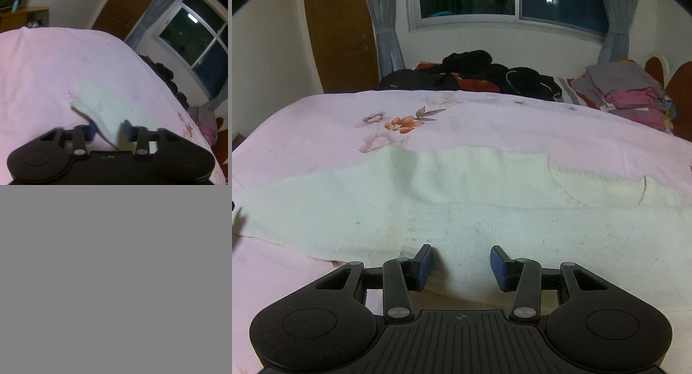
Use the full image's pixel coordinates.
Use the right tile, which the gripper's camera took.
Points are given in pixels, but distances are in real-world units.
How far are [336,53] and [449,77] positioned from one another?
1591mm

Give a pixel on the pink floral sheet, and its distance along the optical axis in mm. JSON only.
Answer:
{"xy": [491, 126], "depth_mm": 283}

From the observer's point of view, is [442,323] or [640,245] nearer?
[442,323]

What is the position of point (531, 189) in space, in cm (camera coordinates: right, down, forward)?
(6.7, -0.9, 20.1)

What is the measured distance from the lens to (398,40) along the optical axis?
1.447 metres

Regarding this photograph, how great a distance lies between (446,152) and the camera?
0.242m

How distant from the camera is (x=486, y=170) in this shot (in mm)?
221

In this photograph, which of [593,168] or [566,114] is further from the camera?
[566,114]

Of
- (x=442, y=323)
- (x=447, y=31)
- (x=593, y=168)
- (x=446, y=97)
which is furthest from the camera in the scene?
(x=447, y=31)

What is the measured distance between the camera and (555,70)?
1421 millimetres

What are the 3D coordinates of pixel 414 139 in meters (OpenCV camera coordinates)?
(-0.062, -0.076, 0.265)

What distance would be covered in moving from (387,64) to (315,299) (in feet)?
6.348

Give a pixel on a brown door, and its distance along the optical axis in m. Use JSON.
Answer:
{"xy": [341, 42], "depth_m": 1.441}

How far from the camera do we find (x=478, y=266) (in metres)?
0.150

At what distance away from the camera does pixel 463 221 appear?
0.179 m

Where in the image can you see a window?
(470, 14)

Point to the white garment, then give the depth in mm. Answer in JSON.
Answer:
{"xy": [462, 201], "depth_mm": 195}

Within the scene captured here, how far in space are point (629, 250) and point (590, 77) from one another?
5.055 ft

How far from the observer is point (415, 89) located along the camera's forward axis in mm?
902

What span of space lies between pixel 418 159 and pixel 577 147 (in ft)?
0.670

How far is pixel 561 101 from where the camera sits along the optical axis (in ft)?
3.389
